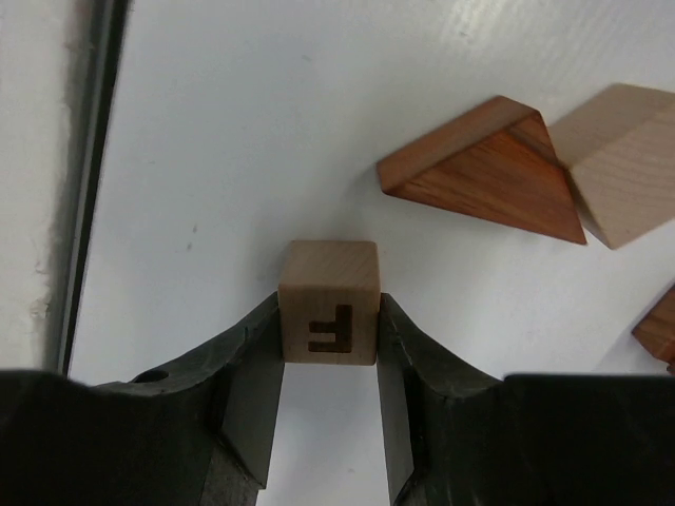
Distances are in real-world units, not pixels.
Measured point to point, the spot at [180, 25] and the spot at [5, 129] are 2.5 inches apart.
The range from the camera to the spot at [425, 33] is 4.6 inches.
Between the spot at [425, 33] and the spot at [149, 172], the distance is 3.8 inches.
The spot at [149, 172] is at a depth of 5.3 inches.
